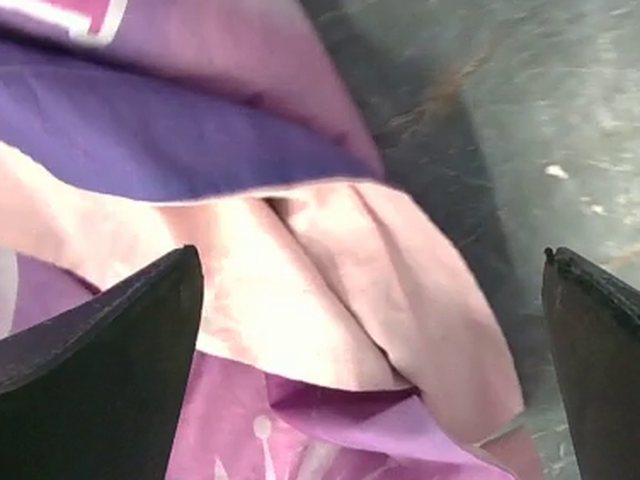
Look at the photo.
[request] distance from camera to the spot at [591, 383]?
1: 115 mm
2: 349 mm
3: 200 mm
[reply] 1
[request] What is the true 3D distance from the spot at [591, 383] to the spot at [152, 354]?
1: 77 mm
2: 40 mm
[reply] 1
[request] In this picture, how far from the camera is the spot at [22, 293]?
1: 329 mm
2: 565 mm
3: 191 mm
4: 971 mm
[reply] 1
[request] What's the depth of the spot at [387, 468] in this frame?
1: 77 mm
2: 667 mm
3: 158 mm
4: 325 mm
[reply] 4
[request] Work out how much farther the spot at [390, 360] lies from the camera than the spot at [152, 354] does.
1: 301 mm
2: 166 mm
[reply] 2
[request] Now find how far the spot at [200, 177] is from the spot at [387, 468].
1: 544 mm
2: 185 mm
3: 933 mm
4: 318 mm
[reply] 2
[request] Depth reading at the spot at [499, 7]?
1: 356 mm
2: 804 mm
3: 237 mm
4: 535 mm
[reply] 3
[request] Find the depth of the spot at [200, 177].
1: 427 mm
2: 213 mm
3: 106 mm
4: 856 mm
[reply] 2
